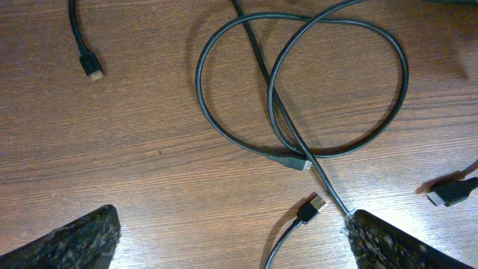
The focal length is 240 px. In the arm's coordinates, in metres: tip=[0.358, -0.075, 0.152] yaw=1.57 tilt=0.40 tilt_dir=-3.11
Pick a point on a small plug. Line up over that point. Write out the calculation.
Small plug: at (450, 193)
Where the gripper would land: (240, 158)
Offset right in the image ≈ 0.217 m
Offset up in the image ≈ -0.032 m
Image right, in the arm's axes = (cos(yaw), sin(yaw)) = (cos(1.57), sin(1.57)) = (0.001, 1.000)
Image up, in the arm's axes = (-sin(yaw), cos(yaw)) = (-1.000, 0.001)
Move = offset right · image right + offset up · image up = 0.217 · (0.001, 1.000) + (-0.032) · (-1.000, 0.001) = (0.032, 0.217) m
New position = tip + move = (0.358, -0.075) + (0.032, 0.217) = (0.390, 0.142) m
Length of the move = √(0.032² + 0.217²) = 0.219 m
Lined up before moving (within 0.02 m)? 0.219 ≥ 0.02, so no
